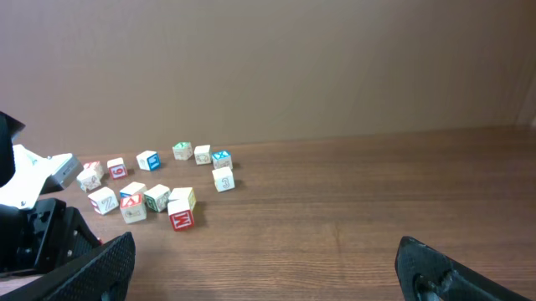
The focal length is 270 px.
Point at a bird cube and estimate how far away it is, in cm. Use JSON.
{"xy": [103, 199], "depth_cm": 43.3}
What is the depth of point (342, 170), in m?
0.49
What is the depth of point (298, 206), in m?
0.41
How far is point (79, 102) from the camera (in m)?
0.61
